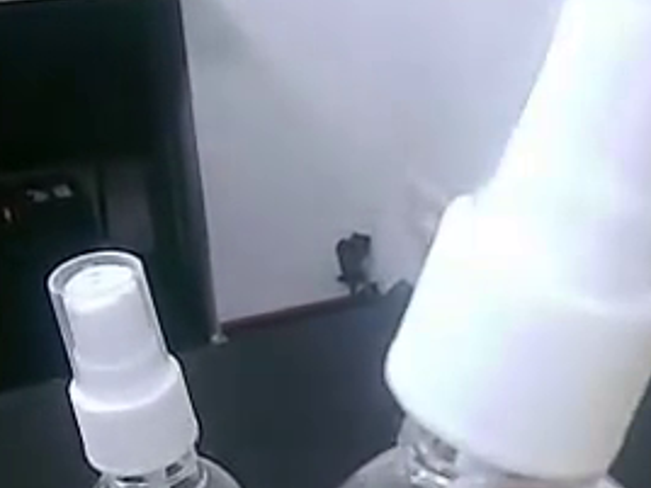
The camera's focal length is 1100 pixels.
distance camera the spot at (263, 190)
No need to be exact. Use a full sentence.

The spot at (263, 190) lies at roughly 175 cm from the camera.

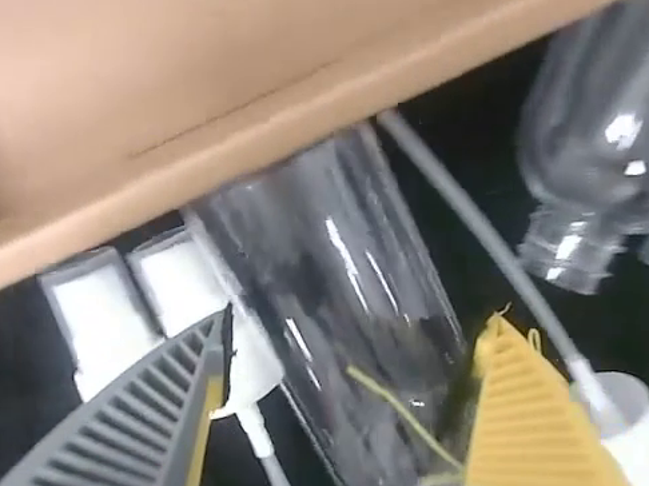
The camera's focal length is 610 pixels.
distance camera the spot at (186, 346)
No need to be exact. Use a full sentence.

The spot at (186, 346) lies at roughly 12 cm from the camera.

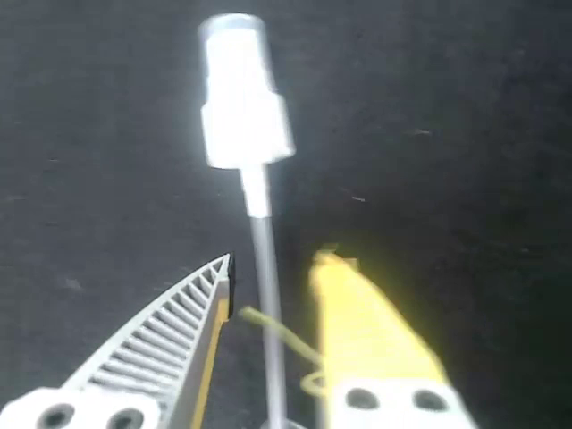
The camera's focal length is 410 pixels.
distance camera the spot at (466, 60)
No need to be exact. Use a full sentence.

The spot at (466, 60) lies at roughly 11 cm from the camera.

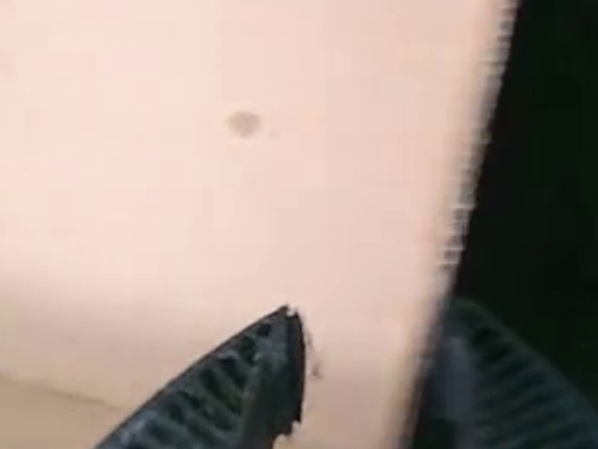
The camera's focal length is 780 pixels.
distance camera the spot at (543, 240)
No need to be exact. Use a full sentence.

The spot at (543, 240) lies at roughly 17 cm from the camera.

